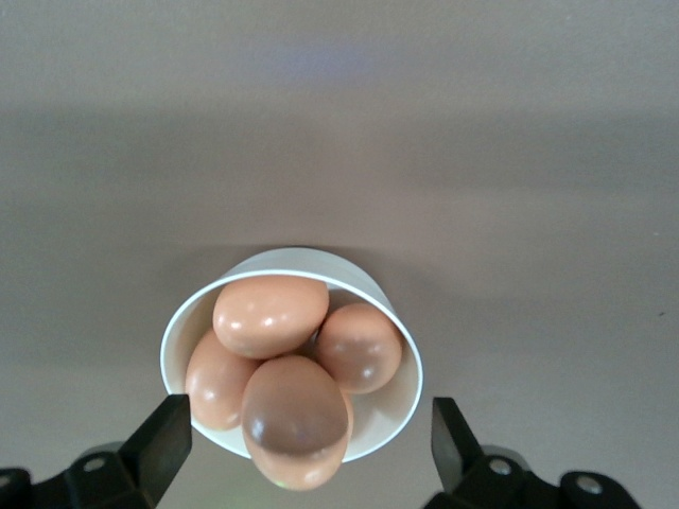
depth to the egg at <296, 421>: 16.5 cm.
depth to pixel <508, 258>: 20.6 cm.
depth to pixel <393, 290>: 21.7 cm.
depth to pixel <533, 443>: 26.6 cm.
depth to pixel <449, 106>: 17.5 cm.
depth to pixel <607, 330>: 22.3 cm.
